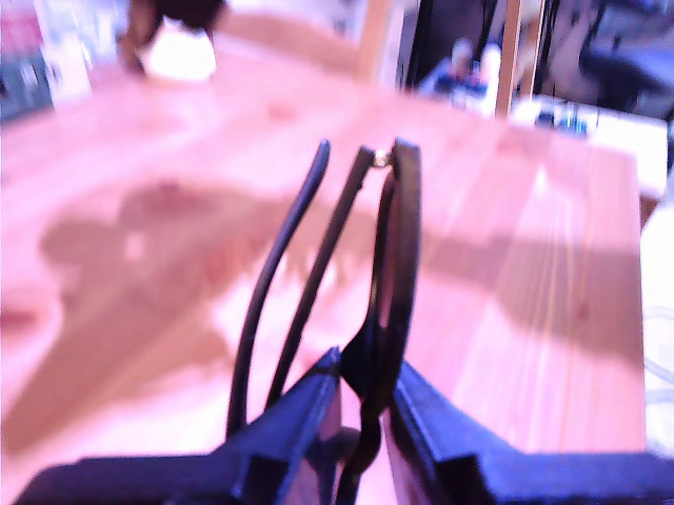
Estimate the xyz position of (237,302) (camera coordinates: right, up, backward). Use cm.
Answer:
(-5.0, -2.1, -22.1)

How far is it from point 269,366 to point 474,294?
0.111m

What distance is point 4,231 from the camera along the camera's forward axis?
238 millimetres

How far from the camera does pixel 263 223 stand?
266 mm

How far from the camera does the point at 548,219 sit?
300 mm

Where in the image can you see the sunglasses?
(399, 254)

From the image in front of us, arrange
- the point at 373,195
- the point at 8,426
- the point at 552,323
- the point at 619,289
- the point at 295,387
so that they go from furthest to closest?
the point at 373,195 > the point at 619,289 > the point at 552,323 > the point at 8,426 > the point at 295,387

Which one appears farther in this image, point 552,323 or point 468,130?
point 468,130

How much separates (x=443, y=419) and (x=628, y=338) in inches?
7.30

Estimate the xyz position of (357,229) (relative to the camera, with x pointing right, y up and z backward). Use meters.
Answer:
(0.008, 0.016, -0.272)

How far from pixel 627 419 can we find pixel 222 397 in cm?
16.5

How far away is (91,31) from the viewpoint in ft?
1.457

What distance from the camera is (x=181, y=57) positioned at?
40.4cm

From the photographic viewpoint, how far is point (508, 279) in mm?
254

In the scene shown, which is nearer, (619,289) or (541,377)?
(541,377)

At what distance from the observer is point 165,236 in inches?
9.82

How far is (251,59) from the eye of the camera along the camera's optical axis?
44.1cm

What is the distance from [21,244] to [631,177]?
0.389 meters
